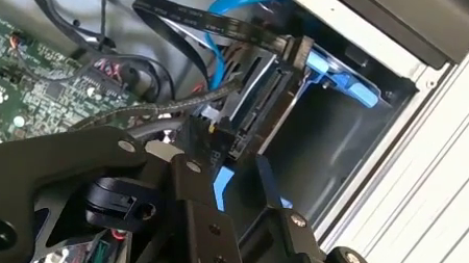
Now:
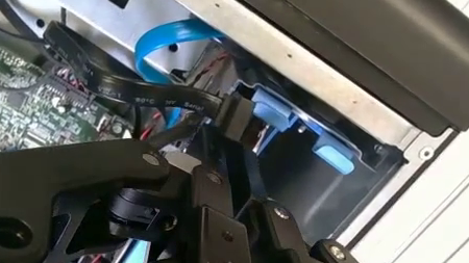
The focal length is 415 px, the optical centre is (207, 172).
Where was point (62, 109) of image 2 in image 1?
[98, 97]
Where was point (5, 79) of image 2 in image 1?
[45, 73]
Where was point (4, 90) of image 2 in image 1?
[43, 83]
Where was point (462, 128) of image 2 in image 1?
[456, 61]
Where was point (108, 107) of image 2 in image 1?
[138, 95]
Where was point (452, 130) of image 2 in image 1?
[449, 64]
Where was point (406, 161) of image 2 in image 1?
[418, 90]
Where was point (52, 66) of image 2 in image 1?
[90, 58]
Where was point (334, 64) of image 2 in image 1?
[363, 16]
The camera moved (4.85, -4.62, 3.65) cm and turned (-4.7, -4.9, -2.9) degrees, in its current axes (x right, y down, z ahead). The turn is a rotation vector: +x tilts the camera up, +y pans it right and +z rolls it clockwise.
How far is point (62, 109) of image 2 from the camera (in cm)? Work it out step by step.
In image 1: (98, 97)
Lens distortion: small
Without the rotation = (98, 97) rotated by (4.7, 4.9, 2.9) degrees = (138, 58)
Parallax in x = 138 − 62 = 76 px
Pixels from centre = 138 − 207 = -69 px
Depth = (focal length × move right − pixels from centre × move ahead) / parallax = (415 × 4.85 − (-69) × 3.65) / 76 = (2012.75 − (-251.85)) / 76 = 2264.6 / 76 = 29.8 cm
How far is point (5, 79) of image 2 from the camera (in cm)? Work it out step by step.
In image 1: (45, 73)
Lens distortion: small
Without the rotation = (45, 73) rotated by (4.7, 4.9, 2.9) degrees = (87, 32)
Parallax in x = 87 − 5 = 82 px
Pixels from centre = 87 − 207 = -120 px
Depth = (focal length × move right − pixels from centre × move ahead) / parallax = (415 × 4.85 − (-120) × 3.65) / 82 = (2012.75 − (-438)) / 82 = 2450.75 / 82 = 29.9 cm
